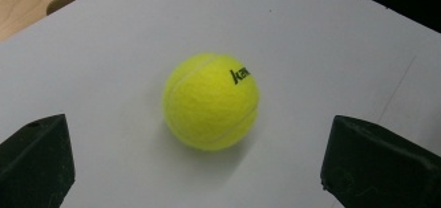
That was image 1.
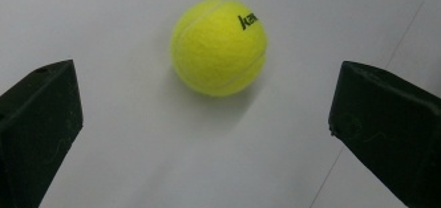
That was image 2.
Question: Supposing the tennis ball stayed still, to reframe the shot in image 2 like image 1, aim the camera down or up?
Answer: up

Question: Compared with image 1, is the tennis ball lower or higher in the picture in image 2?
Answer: higher

